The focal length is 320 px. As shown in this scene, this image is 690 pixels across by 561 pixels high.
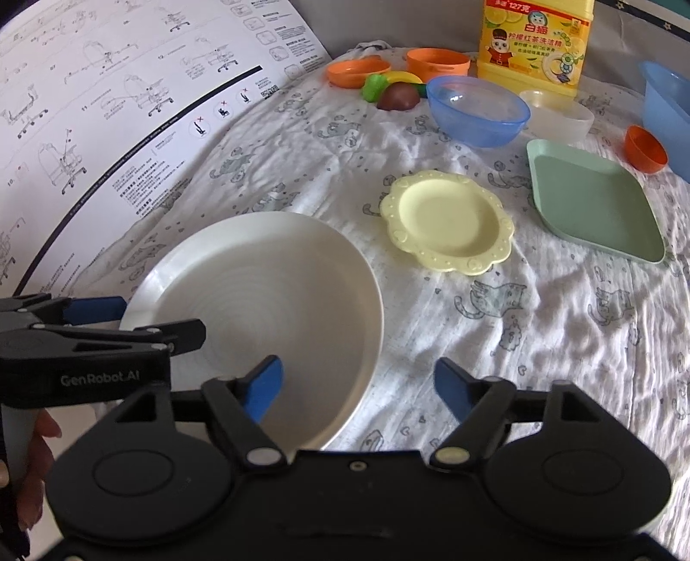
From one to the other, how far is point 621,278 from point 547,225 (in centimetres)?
7.7

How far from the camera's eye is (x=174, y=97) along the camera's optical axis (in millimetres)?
336

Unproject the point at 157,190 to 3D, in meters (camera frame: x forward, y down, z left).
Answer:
(0.327, -0.115, 0.246)

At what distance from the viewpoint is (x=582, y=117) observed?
271mm

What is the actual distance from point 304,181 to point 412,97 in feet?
0.592

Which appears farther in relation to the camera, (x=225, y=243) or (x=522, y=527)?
(x=225, y=243)

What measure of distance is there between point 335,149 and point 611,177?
0.300 meters

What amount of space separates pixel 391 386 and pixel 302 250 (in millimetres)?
107

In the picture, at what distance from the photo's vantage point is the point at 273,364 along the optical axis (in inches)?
4.77

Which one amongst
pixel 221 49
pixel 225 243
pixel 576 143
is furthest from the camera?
pixel 221 49

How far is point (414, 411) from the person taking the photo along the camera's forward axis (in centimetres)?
16.0

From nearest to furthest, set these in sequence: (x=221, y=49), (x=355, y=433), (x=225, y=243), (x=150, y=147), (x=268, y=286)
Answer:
(x=355, y=433), (x=268, y=286), (x=225, y=243), (x=150, y=147), (x=221, y=49)

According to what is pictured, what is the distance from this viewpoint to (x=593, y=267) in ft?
0.645

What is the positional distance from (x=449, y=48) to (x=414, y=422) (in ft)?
1.981

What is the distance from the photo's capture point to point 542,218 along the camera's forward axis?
0.218 metres

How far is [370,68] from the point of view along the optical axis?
1.326 ft

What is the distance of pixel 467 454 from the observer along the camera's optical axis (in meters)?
0.056

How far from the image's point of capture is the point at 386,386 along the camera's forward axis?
169 mm

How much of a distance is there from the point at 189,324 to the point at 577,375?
0.770 feet

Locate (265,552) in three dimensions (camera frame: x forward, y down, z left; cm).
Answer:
(3.3, 3.9, 1.3)

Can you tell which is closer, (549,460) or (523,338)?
(549,460)

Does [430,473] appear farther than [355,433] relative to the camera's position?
No

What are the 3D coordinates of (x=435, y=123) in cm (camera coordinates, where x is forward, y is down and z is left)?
(31.1, -17.5, -8.5)
